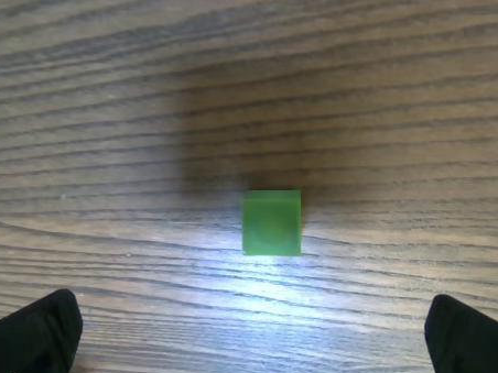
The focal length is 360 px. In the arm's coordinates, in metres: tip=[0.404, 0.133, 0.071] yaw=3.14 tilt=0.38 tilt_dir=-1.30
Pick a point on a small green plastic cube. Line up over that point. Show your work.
Small green plastic cube: at (271, 222)
Going straight down, the gripper lands at: (267, 253)
Error right in the image ≈ 0.001 m
Error up in the image ≈ 0.014 m
Image right, in the arm's axes = (cos(yaw), sin(yaw)) = (cos(3.14), sin(3.14)) = (-1.000, 0.002)
Image up, in the arm's axes = (-sin(yaw), cos(yaw)) = (-0.002, -1.000)
Move = error right * image right + error up * image up = 0.001 * (-1.000, 0.002) + 0.014 * (-0.002, -1.000) = (-0.001, -0.014) m
Goal = tip + move = (0.404, 0.133) + (-0.001, -0.014) = (0.403, 0.119) m
Length of the move = sqrt((-0.001)^2 + (-0.014)^2) = 0.014 m
Already lined up (within 0.02 m)? 0.014 < 0.02, so yes
